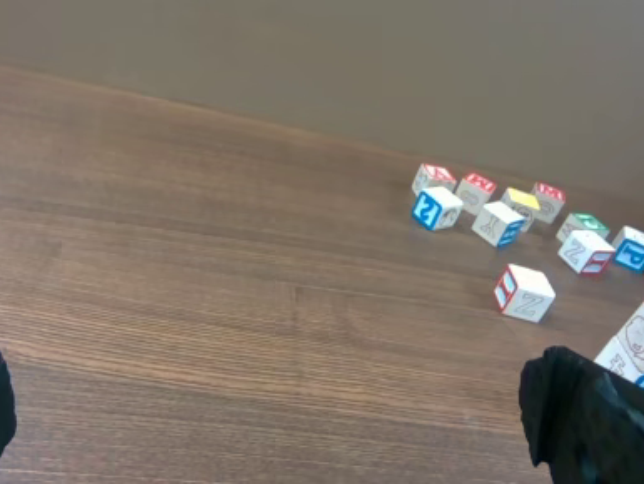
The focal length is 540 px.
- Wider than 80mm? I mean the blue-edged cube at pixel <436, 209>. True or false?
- false
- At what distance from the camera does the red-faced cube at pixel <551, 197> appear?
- 575mm
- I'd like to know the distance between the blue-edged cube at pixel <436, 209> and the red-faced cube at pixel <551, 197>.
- 162mm
